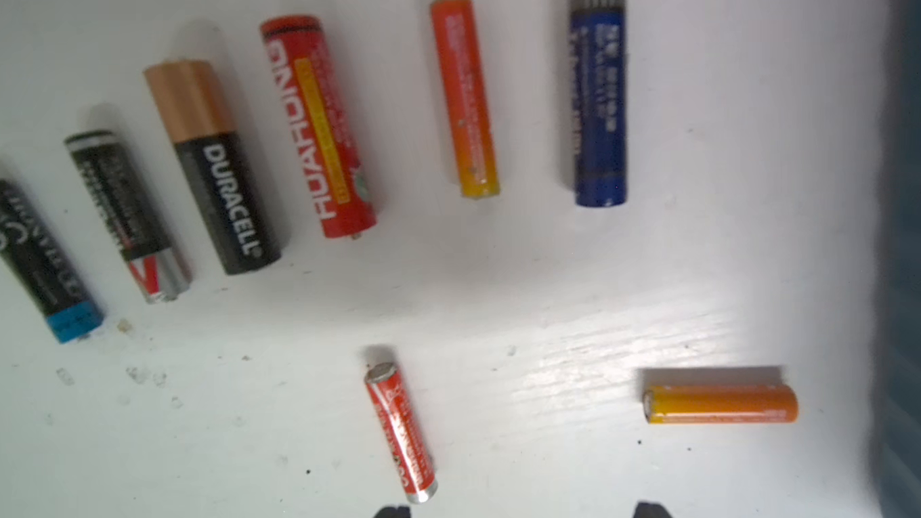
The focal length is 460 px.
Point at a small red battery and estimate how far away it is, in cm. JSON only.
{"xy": [401, 432], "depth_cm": 13.5}
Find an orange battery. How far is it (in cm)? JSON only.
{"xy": [718, 403], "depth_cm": 13.3}
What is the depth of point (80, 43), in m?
0.111
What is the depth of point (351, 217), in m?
0.112
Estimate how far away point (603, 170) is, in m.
0.108
